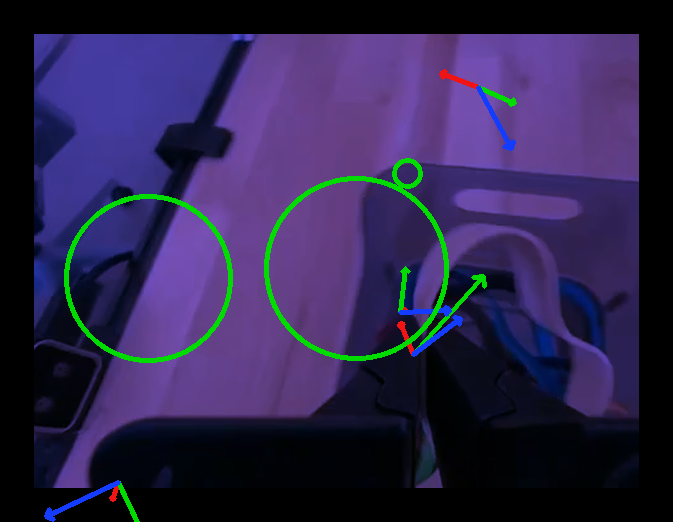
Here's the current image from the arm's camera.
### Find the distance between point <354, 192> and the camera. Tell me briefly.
Roughly 27.7 cm.

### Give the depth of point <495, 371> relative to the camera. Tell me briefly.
Roughly 7.0 cm.

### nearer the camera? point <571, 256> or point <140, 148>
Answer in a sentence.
Point <571, 256> is the nearer one.

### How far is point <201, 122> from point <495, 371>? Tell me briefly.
Looks like 32.0 cm.

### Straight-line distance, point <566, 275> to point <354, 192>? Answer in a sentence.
I'd say 14.2 cm.

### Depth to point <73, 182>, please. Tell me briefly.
150.3 cm from the camera.

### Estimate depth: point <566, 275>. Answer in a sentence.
I'd say 21.2 cm.

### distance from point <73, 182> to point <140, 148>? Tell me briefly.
approx 25.1 cm

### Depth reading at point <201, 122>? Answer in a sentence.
That's 33.1 cm.

